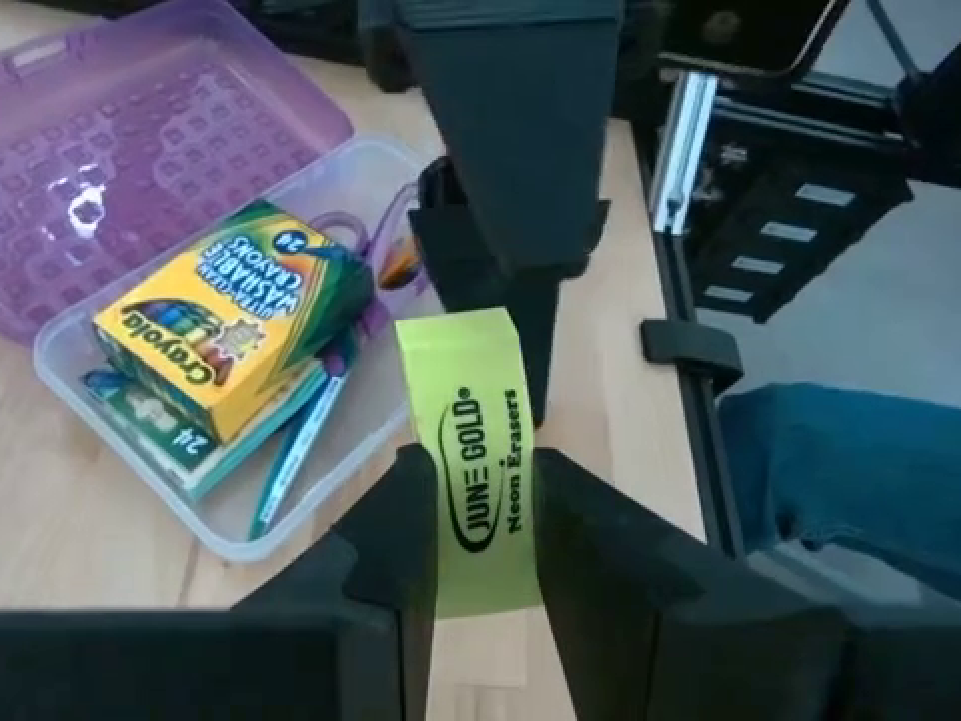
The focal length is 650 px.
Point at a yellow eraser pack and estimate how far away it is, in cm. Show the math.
Pixel: (471, 461)
Edge pixels: (455, 312), (498, 612)
Span in the image = sqrt((498 - 455)^2 + (612 - 312)^2) = 303 px
True span ≈ 4.9 cm
Depth = focal length * true span / span in the image = 650 * 4.9 / 303 = 10.5 cm
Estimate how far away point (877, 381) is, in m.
1.609
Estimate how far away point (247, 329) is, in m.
0.268
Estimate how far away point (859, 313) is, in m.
1.734
